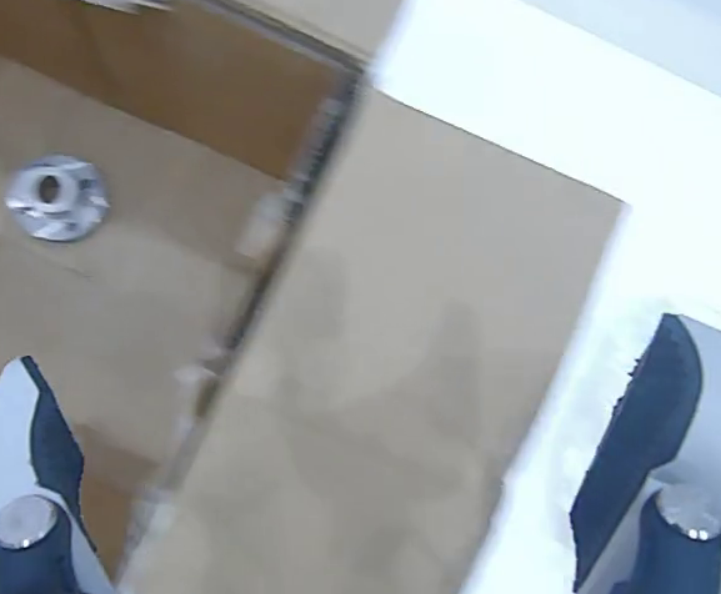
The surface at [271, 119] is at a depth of 32.5 cm.
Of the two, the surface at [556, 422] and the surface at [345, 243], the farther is the surface at [556, 422].
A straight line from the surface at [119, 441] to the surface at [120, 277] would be 10.1 cm long.
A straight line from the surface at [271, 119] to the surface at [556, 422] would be 27.0 cm long.
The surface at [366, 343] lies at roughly 24.2 cm from the camera.
